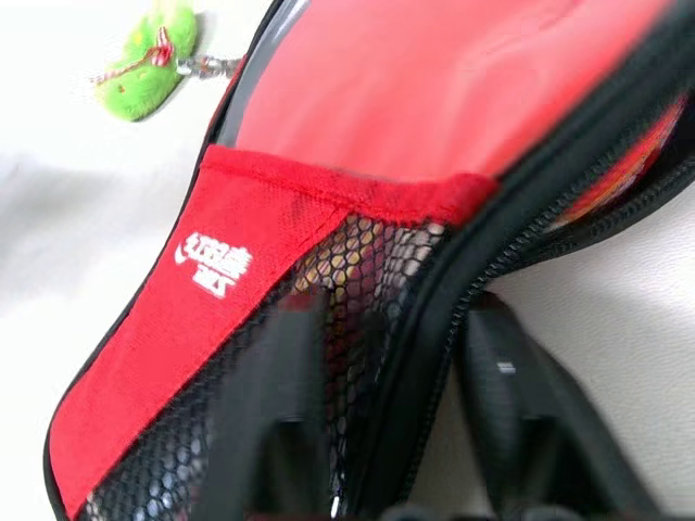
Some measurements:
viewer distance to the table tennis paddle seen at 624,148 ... 2.8 in.
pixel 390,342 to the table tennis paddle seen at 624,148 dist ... 2.0 in.
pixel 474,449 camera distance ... 2.8 in.
